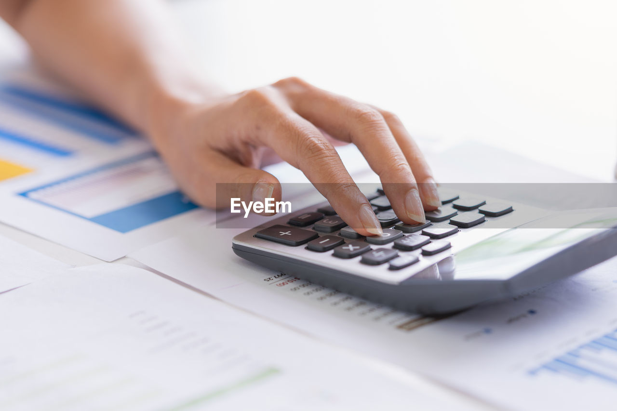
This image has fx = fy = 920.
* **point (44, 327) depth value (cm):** 36
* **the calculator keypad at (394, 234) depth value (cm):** 39
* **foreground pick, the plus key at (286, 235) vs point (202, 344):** point (202, 344)
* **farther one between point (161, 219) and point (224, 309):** point (161, 219)
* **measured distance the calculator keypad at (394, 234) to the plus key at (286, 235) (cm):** 5
